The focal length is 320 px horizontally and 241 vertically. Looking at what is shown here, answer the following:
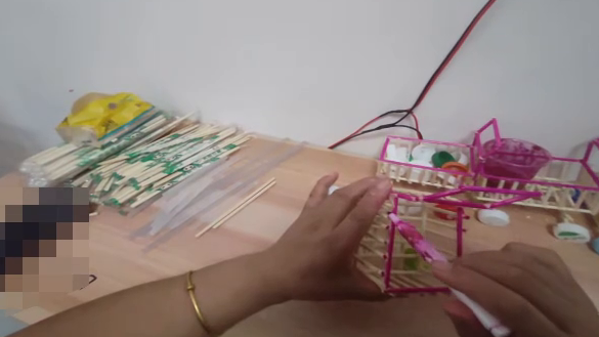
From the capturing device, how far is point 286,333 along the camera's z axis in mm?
373

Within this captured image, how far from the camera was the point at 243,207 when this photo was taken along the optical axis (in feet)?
1.48

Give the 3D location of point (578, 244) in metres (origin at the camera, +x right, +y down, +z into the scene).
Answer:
(0.328, 0.110, 0.450)

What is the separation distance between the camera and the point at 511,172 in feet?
1.45

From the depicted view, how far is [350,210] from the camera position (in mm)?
314

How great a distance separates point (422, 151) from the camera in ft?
1.55

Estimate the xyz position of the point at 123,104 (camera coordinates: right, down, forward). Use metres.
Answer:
(-0.275, -0.130, 0.473)

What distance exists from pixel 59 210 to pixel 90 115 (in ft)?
0.56

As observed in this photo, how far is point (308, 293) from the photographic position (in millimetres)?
318

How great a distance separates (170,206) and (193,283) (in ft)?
0.54

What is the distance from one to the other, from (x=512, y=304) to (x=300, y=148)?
373 millimetres

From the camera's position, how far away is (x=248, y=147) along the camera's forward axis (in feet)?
1.75

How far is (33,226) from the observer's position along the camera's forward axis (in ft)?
1.27

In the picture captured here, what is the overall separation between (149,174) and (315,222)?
0.889 ft

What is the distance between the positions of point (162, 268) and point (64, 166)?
23.1 cm

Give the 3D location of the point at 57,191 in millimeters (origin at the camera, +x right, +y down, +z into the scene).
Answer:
(-308, 36, 412)

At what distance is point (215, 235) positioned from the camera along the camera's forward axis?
0.42 metres
